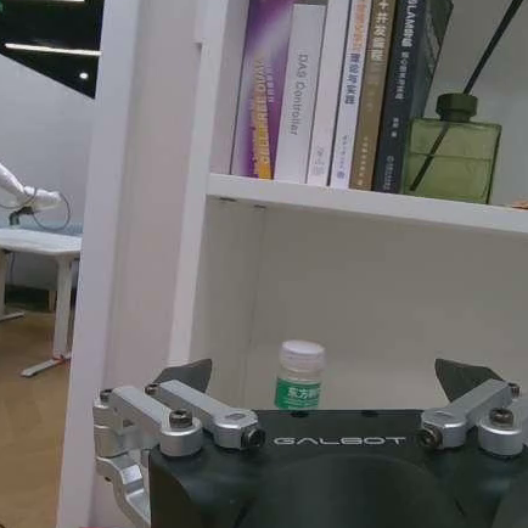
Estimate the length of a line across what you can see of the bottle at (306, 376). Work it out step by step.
Actual size ≈ 3.7 cm
Opposite edges: (280, 373), (321, 378)
Size in the image = √((321 − 280)² + (378 − 373)²) = 41 px
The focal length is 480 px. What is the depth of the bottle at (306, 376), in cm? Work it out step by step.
Distance = focal length × actual size / size in the image = 480 × 3.7 / 41 = 43.3 cm
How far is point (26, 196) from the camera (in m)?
2.74
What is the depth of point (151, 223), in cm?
67.8
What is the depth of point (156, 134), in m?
0.67
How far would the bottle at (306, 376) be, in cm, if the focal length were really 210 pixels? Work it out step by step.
Distance = focal length × actual size / size in the image = 210 × 3.7 / 41 = 19.0 cm
